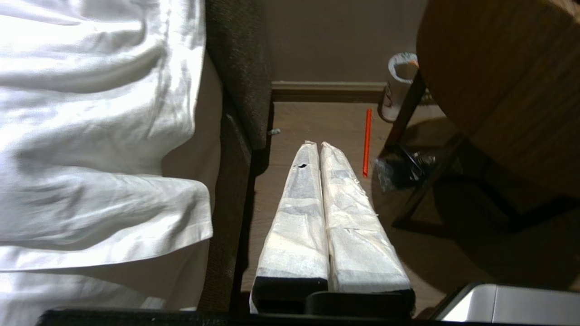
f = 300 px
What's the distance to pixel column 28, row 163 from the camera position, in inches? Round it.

7 inches

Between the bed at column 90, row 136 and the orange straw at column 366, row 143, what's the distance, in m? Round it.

0.77 meters

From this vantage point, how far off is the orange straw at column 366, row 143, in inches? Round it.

34 inches

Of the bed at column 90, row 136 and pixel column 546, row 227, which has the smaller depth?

the bed at column 90, row 136

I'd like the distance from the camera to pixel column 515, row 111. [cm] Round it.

27 centimeters

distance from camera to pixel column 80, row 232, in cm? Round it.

20 centimeters

